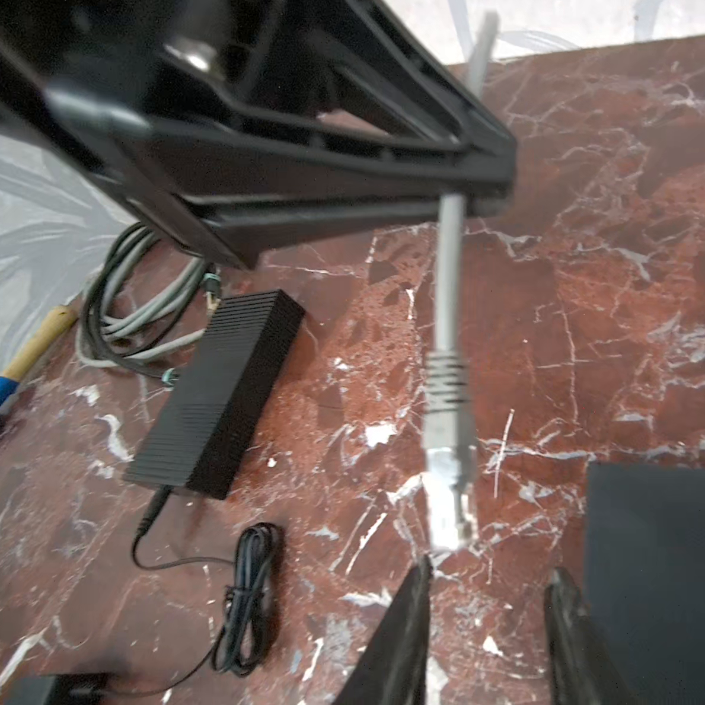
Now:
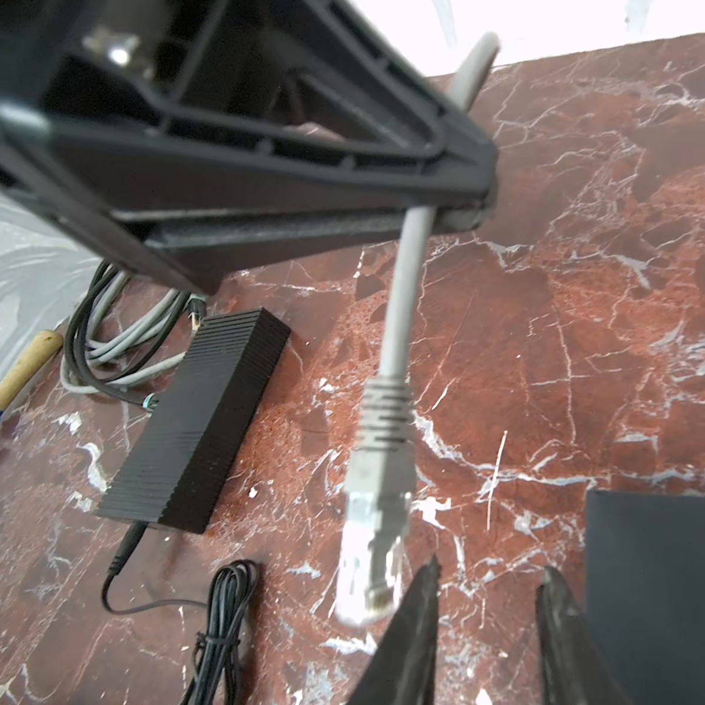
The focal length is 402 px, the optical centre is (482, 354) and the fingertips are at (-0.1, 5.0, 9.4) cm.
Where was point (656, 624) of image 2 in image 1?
[645, 575]
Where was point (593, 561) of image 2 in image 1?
[591, 524]
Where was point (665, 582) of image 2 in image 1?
[655, 540]
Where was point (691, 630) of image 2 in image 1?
[675, 580]
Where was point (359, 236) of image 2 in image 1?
[393, 219]
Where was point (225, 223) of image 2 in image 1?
[277, 207]
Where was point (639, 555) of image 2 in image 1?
[632, 518]
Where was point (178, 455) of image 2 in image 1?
[202, 425]
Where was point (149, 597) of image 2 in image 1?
[175, 556]
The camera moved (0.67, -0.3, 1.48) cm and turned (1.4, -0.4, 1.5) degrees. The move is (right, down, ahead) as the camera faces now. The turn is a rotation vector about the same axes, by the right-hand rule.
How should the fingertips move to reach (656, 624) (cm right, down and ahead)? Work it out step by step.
In image 1: (645, 575)
Lens distortion: small
Corrected for the turn = (645, 575) rotated by (-1.4, 0.4, -1.5) degrees = (657, 584)
Parallax in y = 584 - 624 = -40 px
Pixels from centre = 584 - 354 = 230 px
Depth = (focal length * move down - pixels from centre * move ahead) / parallax = (402 * (-0.3) - 230 * 1.48) / (-40) = (-120.6 - 340.4) / (-40) = -461 / (-40) = 11.5 cm
Right of the camera: about 5.0 cm
Down from the camera: about 7.2 cm
Offset = (right, down, depth) - fingertips = (5.0, 7.2, 11.5) - (-0.1, 5.0, 9.4) = (5.1, 2.2, 2.1) cm
Between the fingers? no
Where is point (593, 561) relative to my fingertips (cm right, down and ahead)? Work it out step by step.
In image 1: (591, 524)
Lens distortion: small
Corrected for the turn = (591, 524) rotated by (-1.4, 0.4, -1.5) degrees = (600, 533)
Parallax in y = 533 - 561 = -28 px
Pixels from centre = 533 - 354 = 179 px
Depth = (focal length * move down - pixels from centre * move ahead) / parallax = (402 * (-0.3) - 179 * 1.48) / (-28) = (-120.6 - 264.92) / (-28) = -385.52 / (-28) = 13.8 cm
Right of the camera: about 3.8 cm
Down from the camera: about 6.6 cm
Offset = (right, down, depth) - fingertips = (3.8, 6.6, 13.8) - (-0.1, 5.0, 9.4) = (3.9, 1.6, 4.4) cm
Between the fingers? no
